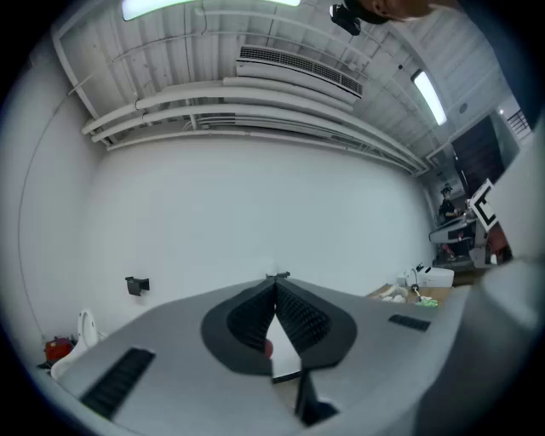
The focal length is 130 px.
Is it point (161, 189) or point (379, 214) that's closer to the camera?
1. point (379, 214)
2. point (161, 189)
2

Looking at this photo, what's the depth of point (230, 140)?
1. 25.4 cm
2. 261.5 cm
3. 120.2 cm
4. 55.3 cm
3

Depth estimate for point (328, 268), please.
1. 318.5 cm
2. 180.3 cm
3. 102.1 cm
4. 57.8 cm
3

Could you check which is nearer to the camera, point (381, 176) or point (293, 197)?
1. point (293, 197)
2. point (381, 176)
1

